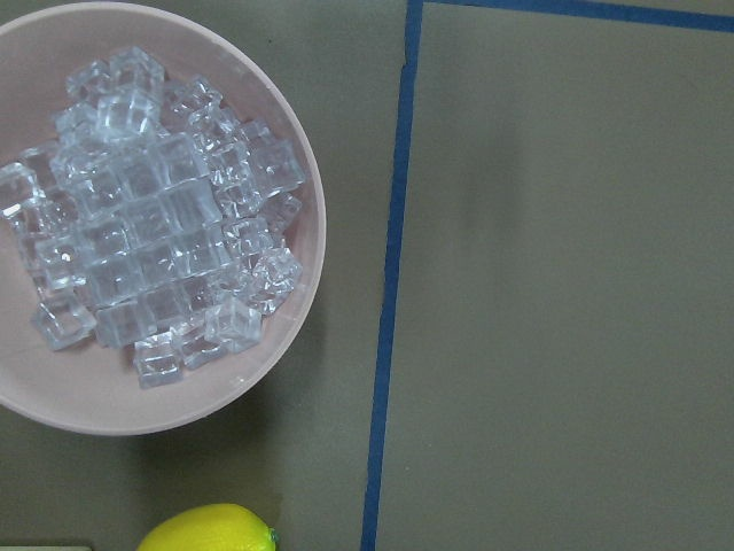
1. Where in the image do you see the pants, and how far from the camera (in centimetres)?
Can't see any pants.
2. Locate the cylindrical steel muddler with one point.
Not in this picture.
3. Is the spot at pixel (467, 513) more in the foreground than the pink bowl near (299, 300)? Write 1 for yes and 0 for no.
0
